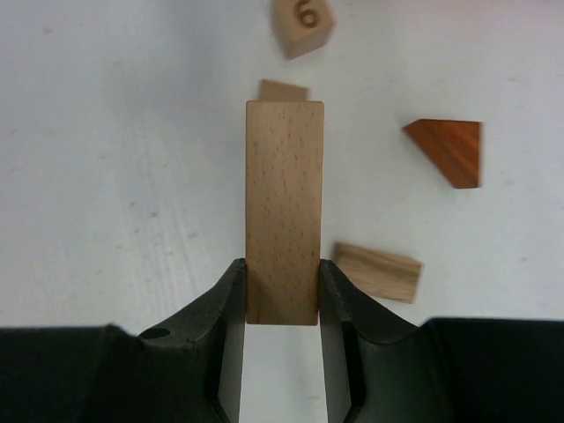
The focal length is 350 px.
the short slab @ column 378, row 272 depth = 23.3 cm
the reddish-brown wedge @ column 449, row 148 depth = 22.0 cm
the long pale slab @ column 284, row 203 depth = 13.3 cm
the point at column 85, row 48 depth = 22.3 cm
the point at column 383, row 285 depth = 23.4 cm
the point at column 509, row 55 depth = 25.3 cm
